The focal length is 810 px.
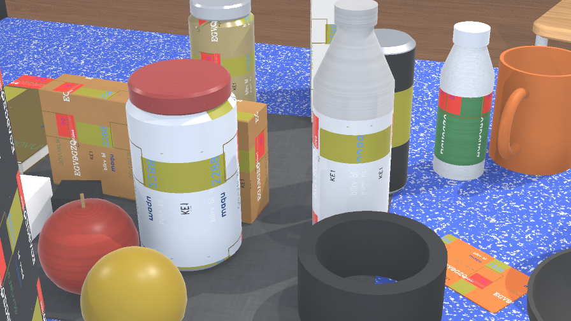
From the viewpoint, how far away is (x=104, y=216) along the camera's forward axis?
55.5 centimetres

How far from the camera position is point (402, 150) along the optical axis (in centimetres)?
68.0

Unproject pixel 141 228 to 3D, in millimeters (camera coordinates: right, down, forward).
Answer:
(-107, 51, 602)

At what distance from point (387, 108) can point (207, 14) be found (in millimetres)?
283

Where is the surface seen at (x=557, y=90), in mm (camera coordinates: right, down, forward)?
(231, -60, 691)

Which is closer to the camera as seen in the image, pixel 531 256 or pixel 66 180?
pixel 531 256

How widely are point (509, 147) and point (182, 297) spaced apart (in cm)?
33.2

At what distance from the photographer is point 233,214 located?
0.597 metres

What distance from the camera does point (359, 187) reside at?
0.594m

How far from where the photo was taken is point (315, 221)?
2.065ft

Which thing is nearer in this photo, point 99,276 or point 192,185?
point 99,276

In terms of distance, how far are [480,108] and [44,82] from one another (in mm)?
482

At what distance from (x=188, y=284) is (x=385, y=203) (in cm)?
15.9

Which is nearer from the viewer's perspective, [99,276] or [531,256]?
[99,276]

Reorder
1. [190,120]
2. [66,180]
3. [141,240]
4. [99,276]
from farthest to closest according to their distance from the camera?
[66,180], [141,240], [190,120], [99,276]

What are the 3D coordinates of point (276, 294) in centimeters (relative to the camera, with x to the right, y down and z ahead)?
(-0.6, 9.5, 57.5)

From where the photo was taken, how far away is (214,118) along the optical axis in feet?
1.800

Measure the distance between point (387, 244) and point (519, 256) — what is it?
0.112 m

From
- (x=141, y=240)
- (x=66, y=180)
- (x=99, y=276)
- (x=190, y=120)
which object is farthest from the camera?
(x=66, y=180)

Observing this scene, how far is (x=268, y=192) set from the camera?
68.3cm

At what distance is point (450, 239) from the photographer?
25.10 inches

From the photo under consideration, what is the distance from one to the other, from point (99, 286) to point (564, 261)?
0.296m

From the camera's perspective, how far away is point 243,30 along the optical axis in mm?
806
